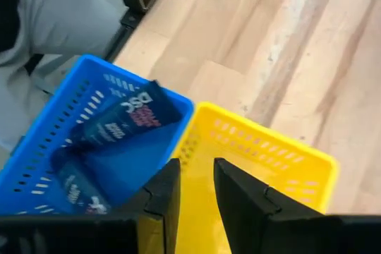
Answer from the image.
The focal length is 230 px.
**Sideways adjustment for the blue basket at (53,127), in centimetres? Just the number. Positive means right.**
-11.7

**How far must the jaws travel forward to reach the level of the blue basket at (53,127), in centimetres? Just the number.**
9.3

